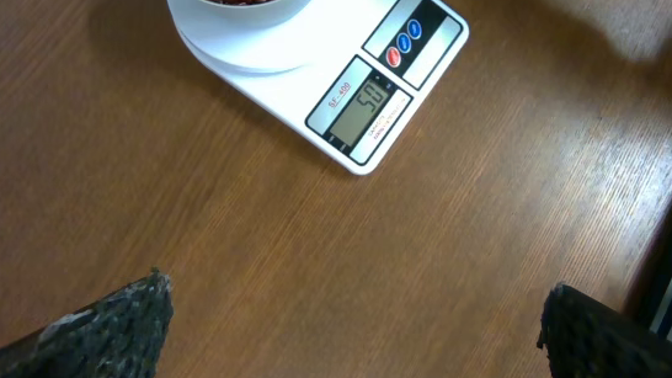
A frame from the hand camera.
(1) Sideways move to line up with the white bowl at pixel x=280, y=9, please. In centimeters, please.
Solution: Left: 5.3 cm
(2) Self-check: in my camera frame, up or down to aim at the white bowl?
Solution: Up
(3) How long is a straight line from the fingertips to the scale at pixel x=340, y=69, in centimeters?
Solution: 23.2 cm
